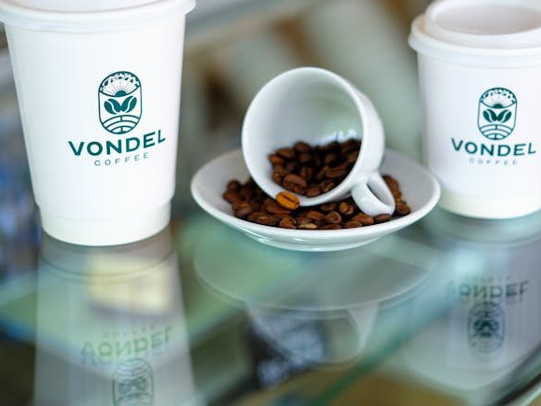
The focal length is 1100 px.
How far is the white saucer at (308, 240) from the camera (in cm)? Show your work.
Edges: (192, 197), (439, 197)
Physical span ≈ 15.7 cm
Apparent span = 439 − 192 = 247 px
Depth = focal length × physical span / apparent span = 1100 × 15.7 / 247 = 69.9 cm
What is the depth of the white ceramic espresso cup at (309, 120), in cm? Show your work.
Edges: (240, 141), (385, 141)
Physical span ≈ 9.5 cm
Apparent span = 385 − 240 = 145 px
Depth = focal length × physical span / apparent span = 1100 × 9.5 / 145 = 72.1 cm
